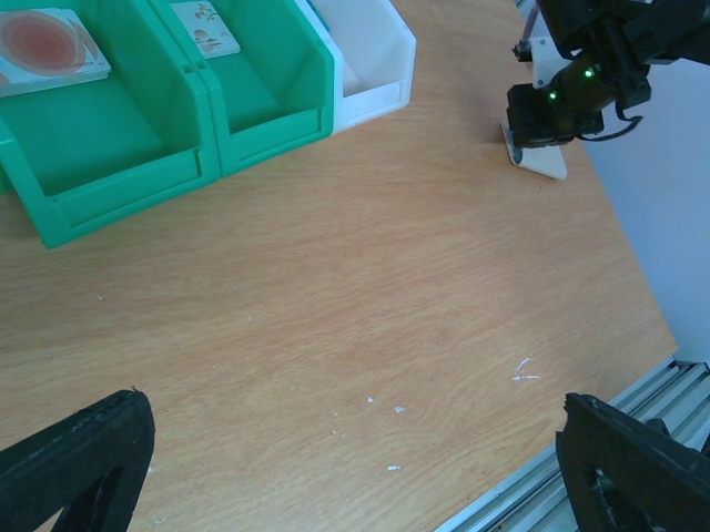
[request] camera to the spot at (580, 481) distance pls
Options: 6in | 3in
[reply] 3in
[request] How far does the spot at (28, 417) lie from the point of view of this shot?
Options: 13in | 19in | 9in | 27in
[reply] 9in
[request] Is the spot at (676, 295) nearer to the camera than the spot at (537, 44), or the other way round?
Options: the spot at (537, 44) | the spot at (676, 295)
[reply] the spot at (537, 44)
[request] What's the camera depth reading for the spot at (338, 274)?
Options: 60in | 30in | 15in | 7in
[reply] 15in
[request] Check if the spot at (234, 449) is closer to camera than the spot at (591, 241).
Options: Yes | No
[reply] Yes
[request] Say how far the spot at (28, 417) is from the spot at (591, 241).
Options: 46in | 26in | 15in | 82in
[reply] 26in
